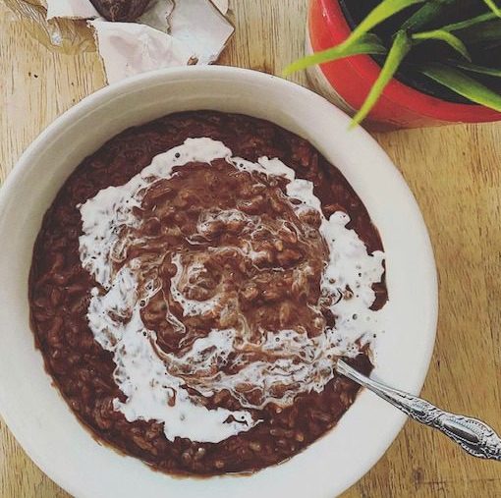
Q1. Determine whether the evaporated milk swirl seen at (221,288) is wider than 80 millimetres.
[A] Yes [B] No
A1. [A]

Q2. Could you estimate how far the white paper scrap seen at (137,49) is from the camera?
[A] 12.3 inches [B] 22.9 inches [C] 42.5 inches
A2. [B]

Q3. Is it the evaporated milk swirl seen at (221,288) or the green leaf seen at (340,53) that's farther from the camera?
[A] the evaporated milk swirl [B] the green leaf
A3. [A]

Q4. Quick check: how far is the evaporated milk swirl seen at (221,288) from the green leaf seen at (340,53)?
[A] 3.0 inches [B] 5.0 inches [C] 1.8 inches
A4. [B]

